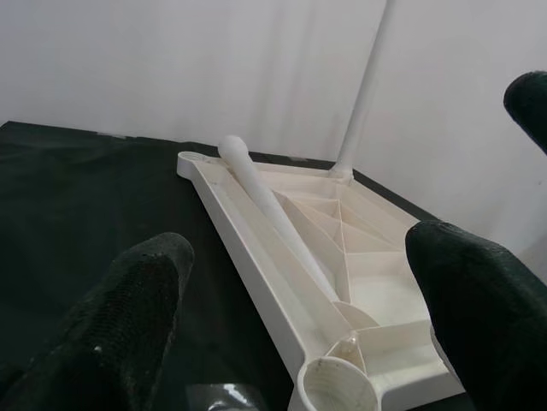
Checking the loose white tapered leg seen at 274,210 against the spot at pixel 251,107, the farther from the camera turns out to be the spot at pixel 251,107.
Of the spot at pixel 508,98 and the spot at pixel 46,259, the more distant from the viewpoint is the spot at pixel 46,259.
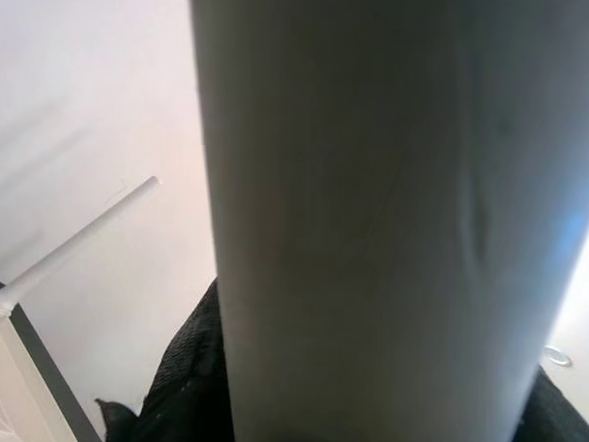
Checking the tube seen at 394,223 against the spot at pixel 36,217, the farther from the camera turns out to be the spot at pixel 36,217.
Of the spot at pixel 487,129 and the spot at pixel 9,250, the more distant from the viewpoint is the spot at pixel 9,250.
